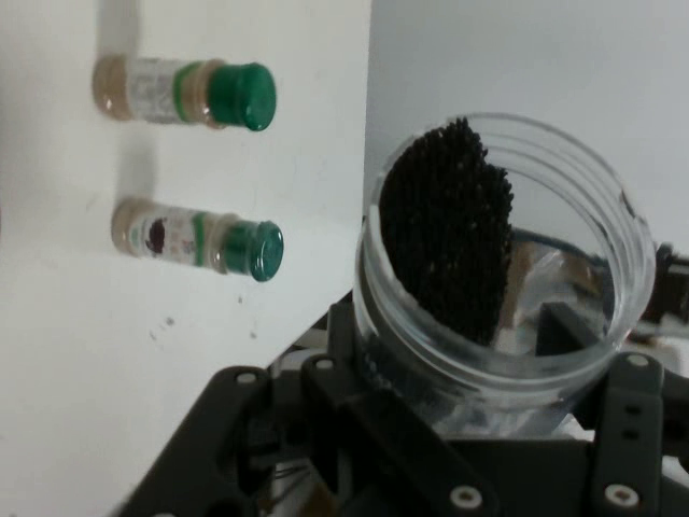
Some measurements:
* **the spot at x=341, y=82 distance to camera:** 71.1 cm
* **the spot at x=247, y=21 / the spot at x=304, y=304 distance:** 30.2 cm
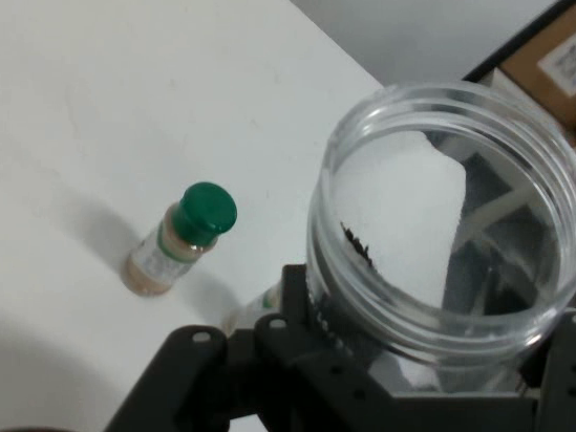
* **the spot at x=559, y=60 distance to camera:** 121.7 cm
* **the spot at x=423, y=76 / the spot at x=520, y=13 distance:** 20.0 cm
